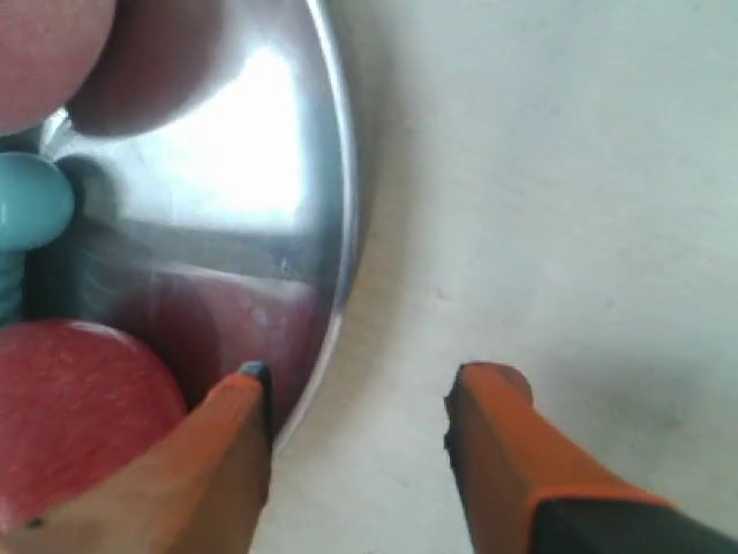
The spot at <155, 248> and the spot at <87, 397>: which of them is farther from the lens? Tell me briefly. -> The spot at <155, 248>, by depth.
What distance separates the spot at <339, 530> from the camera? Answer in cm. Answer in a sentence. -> The depth is 18.8 cm.
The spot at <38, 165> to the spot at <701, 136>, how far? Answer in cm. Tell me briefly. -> About 18.5 cm apart.
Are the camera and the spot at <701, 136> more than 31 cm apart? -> no
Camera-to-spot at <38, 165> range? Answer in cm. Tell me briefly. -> Maybe 17.9 cm.
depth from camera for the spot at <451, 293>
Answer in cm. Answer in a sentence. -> Its depth is about 15.8 cm.
